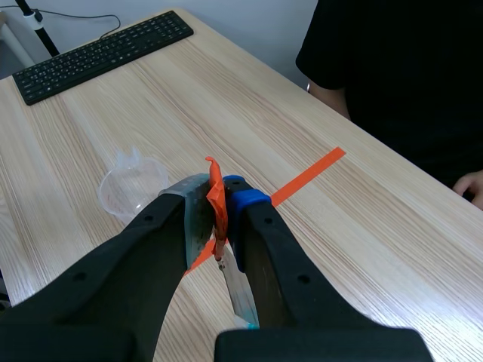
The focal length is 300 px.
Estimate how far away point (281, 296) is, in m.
0.062
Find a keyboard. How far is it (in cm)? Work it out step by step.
Pixel: (99, 53)
Opposite edges: (19, 90), (184, 21)
Apparent size = √((184 − 19)² + (90 − 21)²) = 179 px
Real size ≈ 42.1 cm
Distance from the camera = focal length × real size / apparent size = 300 × 42.1 / 179 = 70.6 cm
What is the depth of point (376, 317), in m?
0.366
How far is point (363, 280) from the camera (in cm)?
39.2
